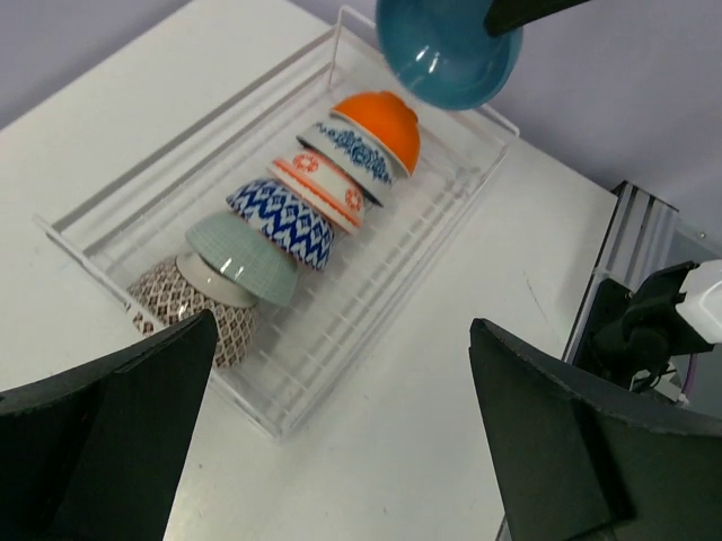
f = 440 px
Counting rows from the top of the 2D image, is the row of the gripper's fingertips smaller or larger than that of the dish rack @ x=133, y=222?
Larger.

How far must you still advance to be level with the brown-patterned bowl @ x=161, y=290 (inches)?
Approximately 4.8in.

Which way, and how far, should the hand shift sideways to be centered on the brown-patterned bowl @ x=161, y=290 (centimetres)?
Left 14.8cm.

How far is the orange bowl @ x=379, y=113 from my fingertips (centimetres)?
Approximately 35.4cm.

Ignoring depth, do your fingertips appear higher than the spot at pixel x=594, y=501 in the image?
Yes.

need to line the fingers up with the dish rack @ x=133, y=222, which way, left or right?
Left.

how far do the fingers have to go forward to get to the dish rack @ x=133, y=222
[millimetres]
Approximately 245mm.

